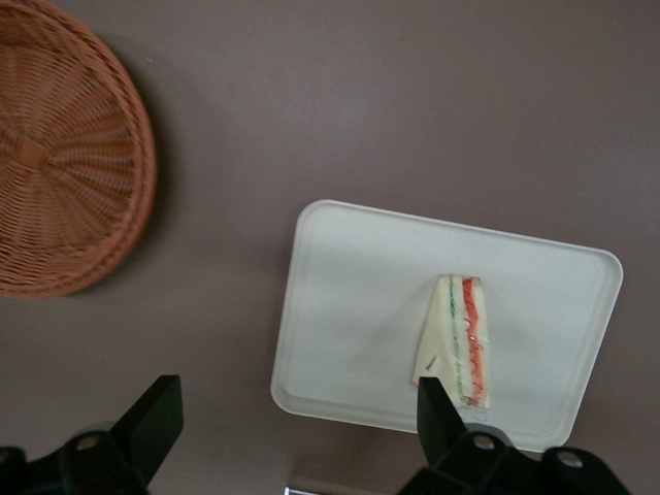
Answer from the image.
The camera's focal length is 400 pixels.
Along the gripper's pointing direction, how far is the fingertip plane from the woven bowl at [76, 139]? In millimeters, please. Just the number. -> 283
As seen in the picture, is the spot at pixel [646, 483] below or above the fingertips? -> below
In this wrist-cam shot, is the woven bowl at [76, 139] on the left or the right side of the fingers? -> left
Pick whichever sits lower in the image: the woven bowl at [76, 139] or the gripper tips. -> the gripper tips
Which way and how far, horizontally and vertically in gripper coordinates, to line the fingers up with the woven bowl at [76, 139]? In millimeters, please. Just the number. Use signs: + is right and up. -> (-257, 127)
